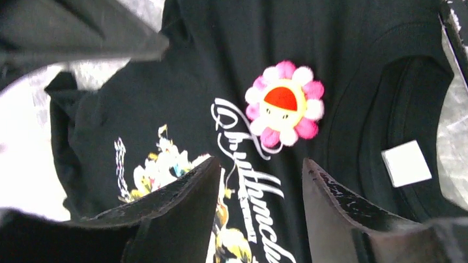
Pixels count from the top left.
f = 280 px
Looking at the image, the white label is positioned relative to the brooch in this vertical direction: down.
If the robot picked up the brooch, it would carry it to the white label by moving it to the right in the frame.
